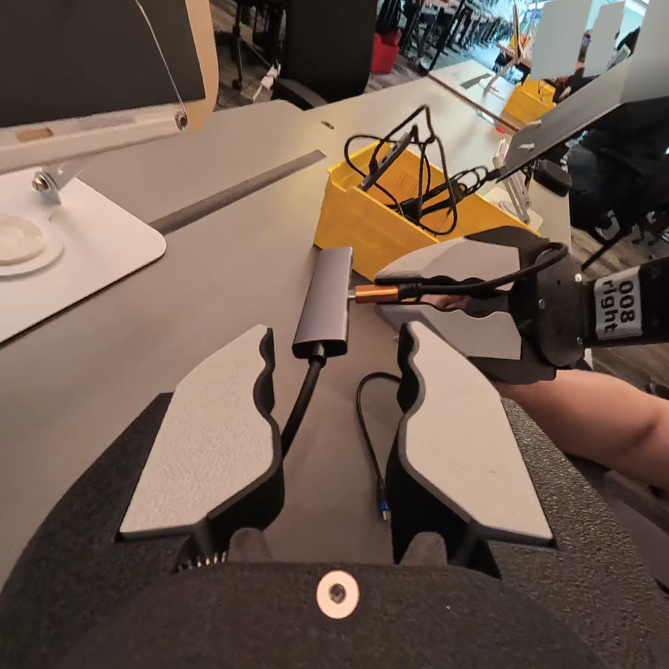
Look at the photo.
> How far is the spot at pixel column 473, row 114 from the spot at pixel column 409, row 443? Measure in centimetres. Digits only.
183.2
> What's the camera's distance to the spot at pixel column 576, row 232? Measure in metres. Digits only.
3.317
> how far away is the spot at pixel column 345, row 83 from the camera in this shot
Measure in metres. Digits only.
1.408
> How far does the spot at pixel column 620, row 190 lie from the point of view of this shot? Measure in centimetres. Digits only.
174.4
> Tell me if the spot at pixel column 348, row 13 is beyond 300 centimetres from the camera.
nope
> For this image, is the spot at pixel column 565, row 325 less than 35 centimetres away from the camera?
yep
